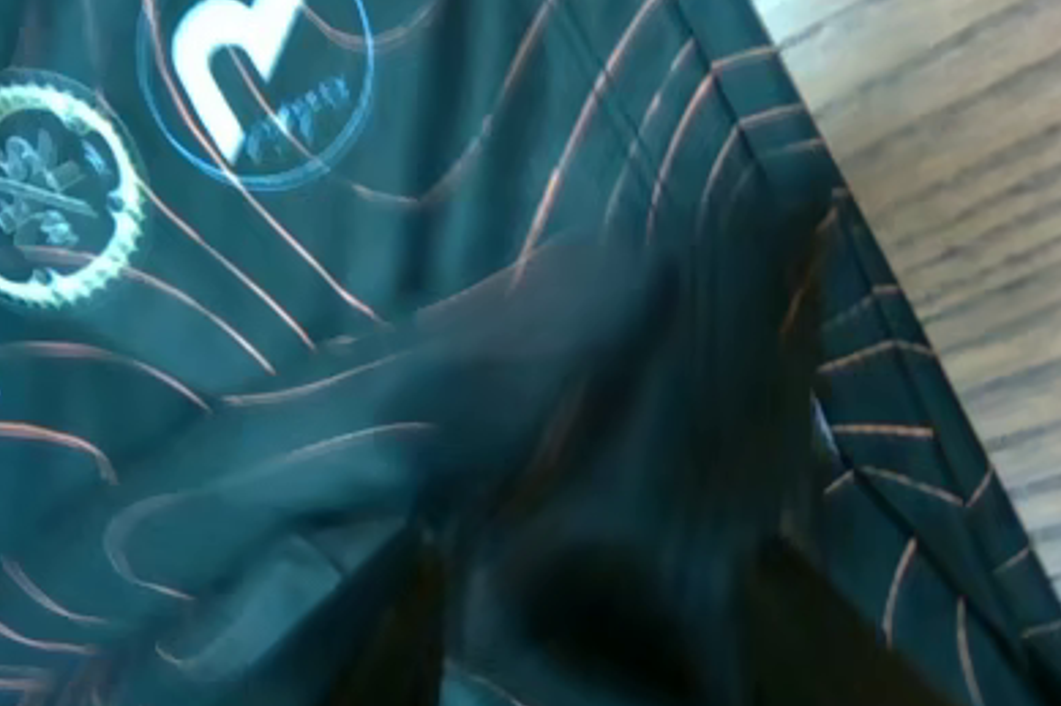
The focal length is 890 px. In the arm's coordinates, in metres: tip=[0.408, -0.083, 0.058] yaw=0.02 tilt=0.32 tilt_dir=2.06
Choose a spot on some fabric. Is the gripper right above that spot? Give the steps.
Fabric: pixel (214, 47)
Going straight down, the gripper lands at: (635, 406)
Error right in the picture ≈ -0.078 m
Error up in the picture ≈ 0.062 m
Picture right, in the arm's axes = (cos(yaw), sin(yaw)) = (cos(0.02), sin(0.02)) = (1.000, 0.020)
Picture up, in the arm's axes = (-sin(yaw), cos(yaw)) = (-0.020, 1.000)
Move = error right · picture right + error up · picture up = -0.078 · (1.000, 0.020) + 0.062 · (-0.020, 1.000) = (-0.079, 0.060) m
Target = tip + move = (0.408, -0.083) + (-0.079, 0.060) = (0.329, -0.023) m
Length of the move = √((-0.079)² + 0.060²) = 0.099 m
Lined up (within 0.02 m)? 0.099 ≥ 0.02, so no
